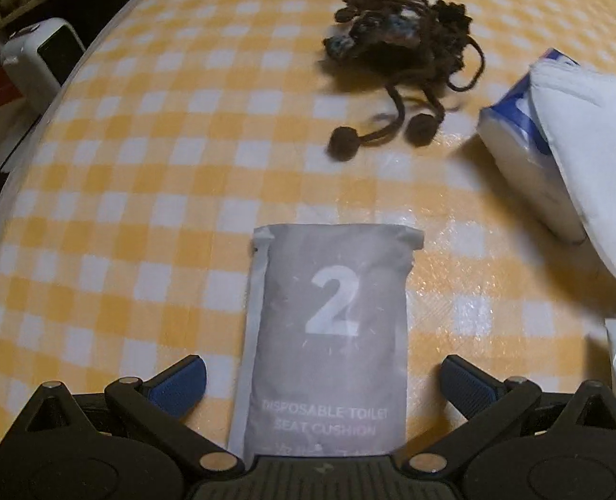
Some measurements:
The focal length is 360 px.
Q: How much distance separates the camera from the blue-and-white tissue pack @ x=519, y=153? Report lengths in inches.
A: 6.0
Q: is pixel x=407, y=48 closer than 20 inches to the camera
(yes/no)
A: yes
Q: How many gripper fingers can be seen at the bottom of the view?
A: Two fingers
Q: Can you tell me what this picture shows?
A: A gripper's two fingers reach over a table with a checked cloth, where a grey printed packet lies near a dark tangled object with round ends and some blue and white items.
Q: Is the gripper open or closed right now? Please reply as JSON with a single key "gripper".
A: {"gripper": "open"}
